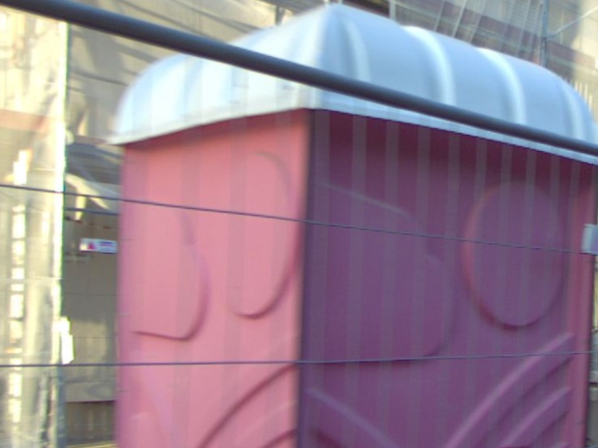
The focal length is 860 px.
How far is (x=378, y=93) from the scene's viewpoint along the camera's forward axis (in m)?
2.29

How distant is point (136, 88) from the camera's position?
3076mm

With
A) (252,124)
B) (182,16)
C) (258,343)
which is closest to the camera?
(182,16)

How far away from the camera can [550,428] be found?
4.63 meters

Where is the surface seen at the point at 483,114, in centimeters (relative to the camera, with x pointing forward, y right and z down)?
(241, 52, -29)

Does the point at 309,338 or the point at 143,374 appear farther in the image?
the point at 143,374

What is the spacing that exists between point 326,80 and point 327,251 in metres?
0.39

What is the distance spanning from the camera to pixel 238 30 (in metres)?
1.63

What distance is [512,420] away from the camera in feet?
15.9

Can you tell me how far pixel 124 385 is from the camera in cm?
299

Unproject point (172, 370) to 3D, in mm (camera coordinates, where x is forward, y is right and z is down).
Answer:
(2798, -405, 461)

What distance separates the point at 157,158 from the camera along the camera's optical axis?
117 inches

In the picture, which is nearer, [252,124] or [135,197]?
[252,124]

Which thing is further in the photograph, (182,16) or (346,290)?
(346,290)

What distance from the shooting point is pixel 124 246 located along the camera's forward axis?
2.99m

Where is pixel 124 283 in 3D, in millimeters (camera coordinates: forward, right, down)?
(3027, -593, 205)

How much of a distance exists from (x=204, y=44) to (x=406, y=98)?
0.76 metres

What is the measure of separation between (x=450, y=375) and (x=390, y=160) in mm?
603

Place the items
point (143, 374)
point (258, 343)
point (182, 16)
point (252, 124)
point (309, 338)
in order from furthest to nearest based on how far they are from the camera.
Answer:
point (143, 374), point (309, 338), point (252, 124), point (258, 343), point (182, 16)

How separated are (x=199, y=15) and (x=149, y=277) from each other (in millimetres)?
1507

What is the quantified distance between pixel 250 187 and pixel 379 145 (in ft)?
2.73

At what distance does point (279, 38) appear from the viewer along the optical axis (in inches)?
65.7

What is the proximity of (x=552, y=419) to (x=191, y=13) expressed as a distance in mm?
3627
